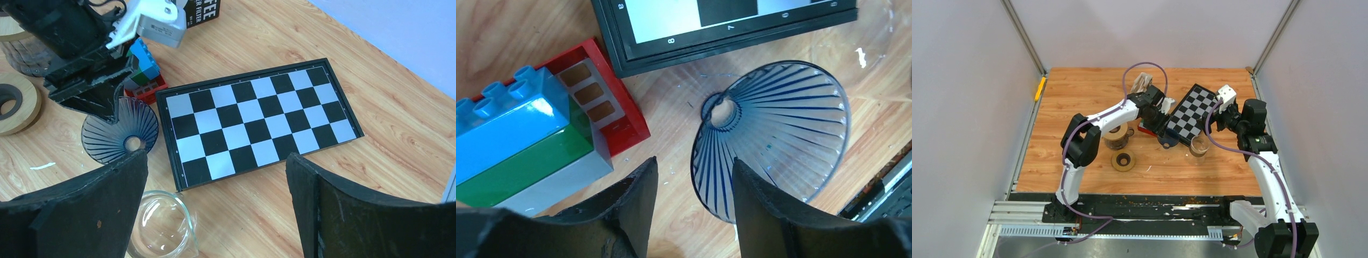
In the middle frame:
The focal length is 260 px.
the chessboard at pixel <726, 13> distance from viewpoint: 0.14 meters
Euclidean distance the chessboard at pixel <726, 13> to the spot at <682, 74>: 0.06 meters
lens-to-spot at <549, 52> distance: 0.16 meters
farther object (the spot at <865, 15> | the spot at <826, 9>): the spot at <865, 15>
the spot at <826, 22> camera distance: 0.16 meters
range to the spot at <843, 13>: 0.16 meters
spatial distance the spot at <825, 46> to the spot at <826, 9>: 0.06 meters
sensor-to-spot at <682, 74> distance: 0.18 meters
